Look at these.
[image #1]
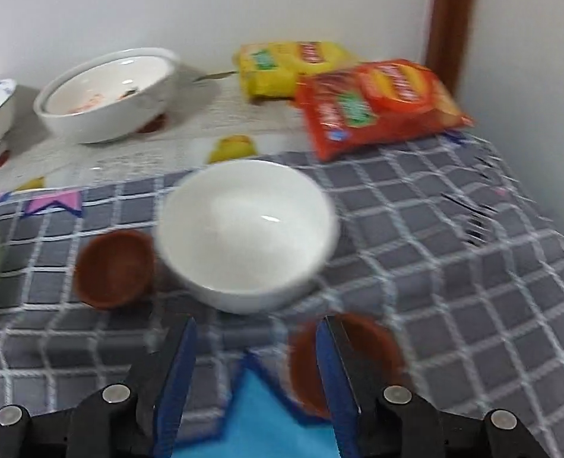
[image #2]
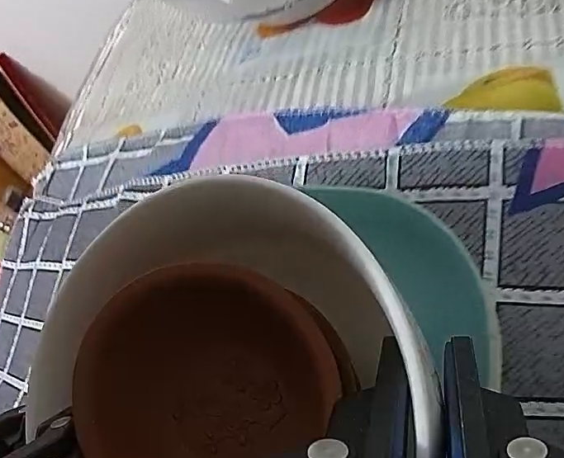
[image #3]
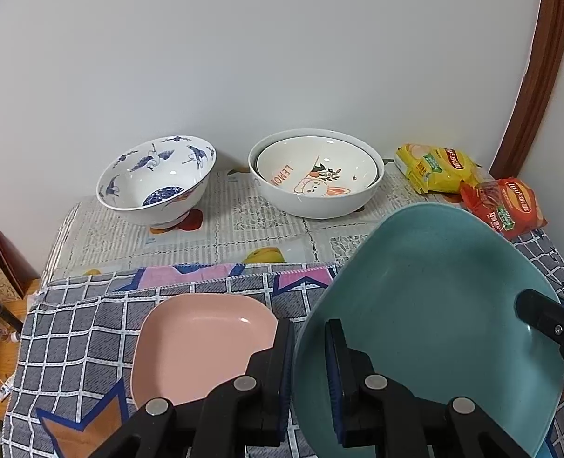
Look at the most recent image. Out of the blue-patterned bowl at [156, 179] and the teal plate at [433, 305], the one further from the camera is the blue-patterned bowl.
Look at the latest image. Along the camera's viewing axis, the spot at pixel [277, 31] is 36.3 cm out.
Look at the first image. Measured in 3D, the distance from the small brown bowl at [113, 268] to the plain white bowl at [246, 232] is 11.3 cm.
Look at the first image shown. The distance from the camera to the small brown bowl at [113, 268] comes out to 27.3 cm.
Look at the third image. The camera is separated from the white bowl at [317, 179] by 45.5 cm.
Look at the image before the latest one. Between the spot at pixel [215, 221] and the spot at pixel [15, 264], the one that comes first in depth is the spot at pixel [215, 221].
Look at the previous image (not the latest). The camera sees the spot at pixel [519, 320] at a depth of 15.6 cm.
